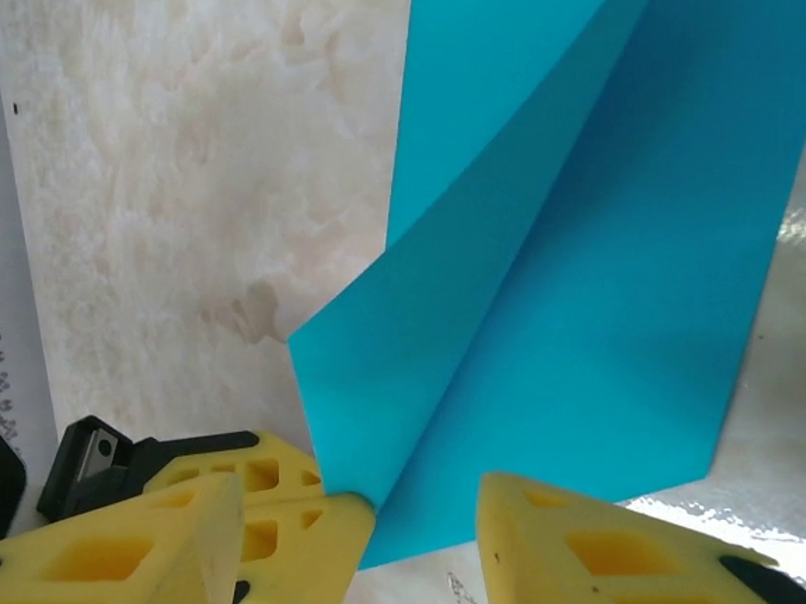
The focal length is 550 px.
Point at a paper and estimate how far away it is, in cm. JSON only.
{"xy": [568, 271], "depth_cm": 12.1}
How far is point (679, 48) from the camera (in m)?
0.100
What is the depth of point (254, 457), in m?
0.162
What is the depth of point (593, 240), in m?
0.117
